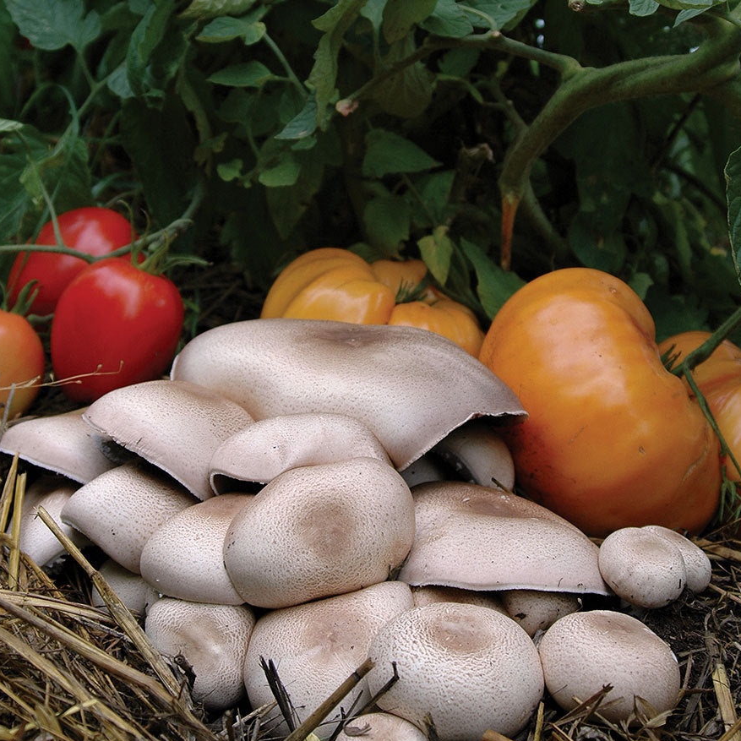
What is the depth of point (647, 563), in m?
0.502
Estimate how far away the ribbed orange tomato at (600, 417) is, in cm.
57.0
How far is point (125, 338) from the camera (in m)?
0.625
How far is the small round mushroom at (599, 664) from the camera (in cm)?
47.1
